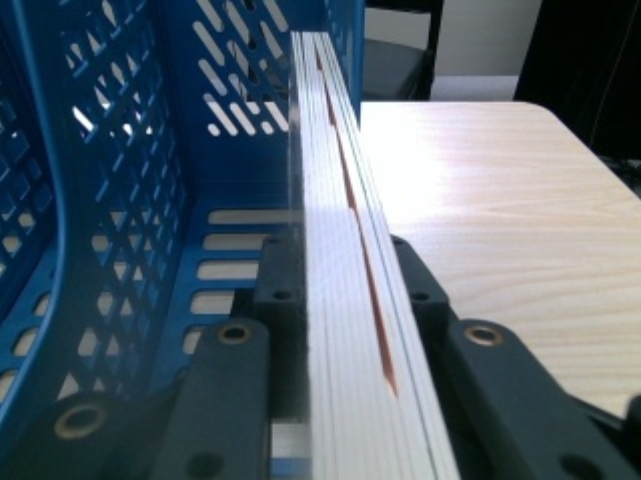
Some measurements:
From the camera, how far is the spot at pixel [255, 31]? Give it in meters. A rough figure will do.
0.22 meters
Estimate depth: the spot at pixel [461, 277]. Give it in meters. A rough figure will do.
0.25 meters
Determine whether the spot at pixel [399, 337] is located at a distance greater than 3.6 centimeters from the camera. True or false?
true
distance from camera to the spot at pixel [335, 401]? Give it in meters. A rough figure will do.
0.06 meters
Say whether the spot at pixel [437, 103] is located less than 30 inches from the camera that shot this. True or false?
true
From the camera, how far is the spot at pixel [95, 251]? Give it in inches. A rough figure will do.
5 inches
